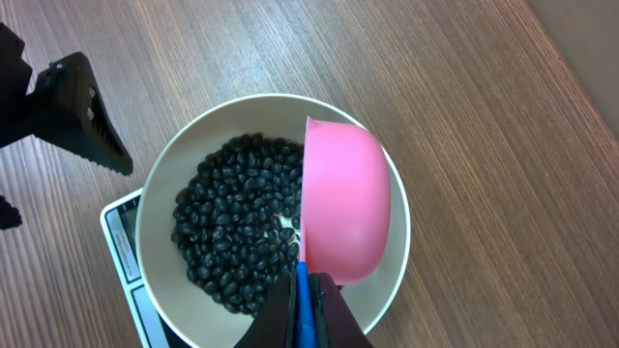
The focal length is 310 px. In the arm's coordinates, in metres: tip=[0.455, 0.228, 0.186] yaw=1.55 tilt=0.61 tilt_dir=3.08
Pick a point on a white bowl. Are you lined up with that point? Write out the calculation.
White bowl: at (272, 114)
Where the gripper would land if it went straight down: (305, 288)
Gap right in the image ~ -0.022 m
Gap up in the image ~ 0.098 m
Image right, in the arm's axes = (cos(yaw), sin(yaw)) = (cos(1.55), sin(1.55)) = (0.021, 1.000)
Image up, in the arm's axes = (-sin(yaw), cos(yaw)) = (-1.000, 0.021)
Move = gap right * image right + gap up * image up = -0.022 * (0.021, 1.000) + 0.098 * (-1.000, 0.021) = (-0.098, -0.020) m
New position = tip + move = (0.455, 0.228) + (-0.098, -0.020) = (0.357, 0.208) m
Distance to move = sqrt((-0.098)**2 + (-0.020)**2) = 0.100 m
Lined up (within 0.02 m)? 0.100 >= 0.02, so no
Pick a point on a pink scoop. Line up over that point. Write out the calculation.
Pink scoop: at (346, 188)
Where the gripper would land if it went straight down: (305, 288)
Gap right in the image ~ 0.016 m
Gap up in the image ~ 0.033 m
Image right, in the arm's axes = (cos(yaw), sin(yaw)) = (cos(1.55), sin(1.55)) = (0.021, 1.000)
Image up, in the arm's axes = (-sin(yaw), cos(yaw)) = (-1.000, 0.021)
Move = gap right * image right + gap up * image up = 0.016 * (0.021, 1.000) + 0.033 * (-1.000, 0.021) = (-0.033, 0.017) m
New position = tip + move = (0.455, 0.228) + (-0.033, 0.017) = (0.422, 0.245) m
Distance to move = sqrt((-0.033)**2 + 0.017**2) = 0.037 m
Lined up before the move (within 0.02 m)? 0.037 >= 0.02, so no
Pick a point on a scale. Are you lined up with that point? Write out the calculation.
Scale: at (119, 214)
Where the gripper would land if it went straight down: (305, 288)
Gap right in the image ~ -0.163 m
Gap up in the image ~ 0.030 m
Image right, in the arm's axes = (cos(yaw), sin(yaw)) = (cos(1.55), sin(1.55)) = (0.021, 1.000)
Image up, in the arm's axes = (-sin(yaw), cos(yaw)) = (-1.000, 0.021)
Move = gap right * image right + gap up * image up = -0.163 * (0.021, 1.000) + 0.030 * (-1.000, 0.021) = (-0.033, -0.162) m
New position = tip + move = (0.455, 0.228) + (-0.033, -0.162) = (0.422, 0.066) m
Distance to move = sqrt((-0.033)**2 + (-0.162)**2) = 0.165 m
Lined up (within 0.02 m)? 0.165 >= 0.02, so no
